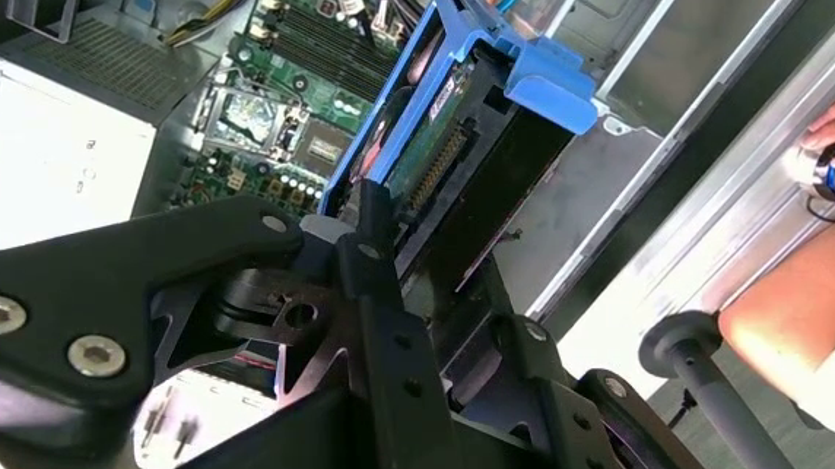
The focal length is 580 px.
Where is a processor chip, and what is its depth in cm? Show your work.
Location: (321, 148)
Opposite edges: (310, 171), (333, 125)
Span in pixels = √((333 - 310)² + (171 - 125)²) = 51 px
Physical span ≈ 4.0 cm
Depth = focal length × physical span / span in pixels = 580 × 4.0 / 51 = 45.5 cm
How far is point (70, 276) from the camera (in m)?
0.08
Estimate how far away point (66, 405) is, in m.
0.06
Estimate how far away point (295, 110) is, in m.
0.43
